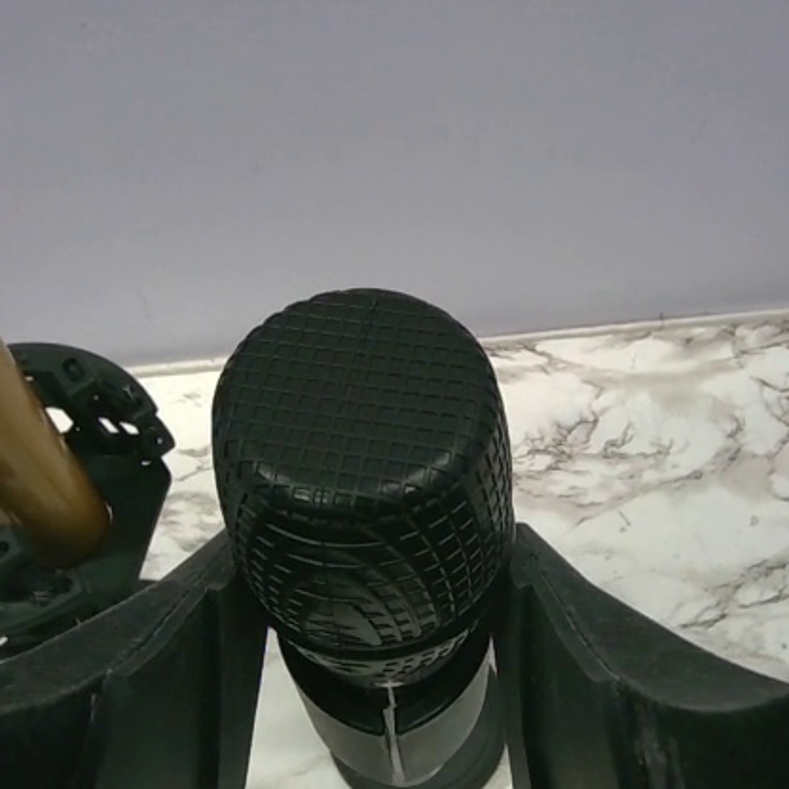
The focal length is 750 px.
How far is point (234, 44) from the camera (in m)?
0.39
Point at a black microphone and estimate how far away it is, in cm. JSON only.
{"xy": [361, 450], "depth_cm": 8.7}
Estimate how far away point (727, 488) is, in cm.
51.7
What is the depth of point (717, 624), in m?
0.47
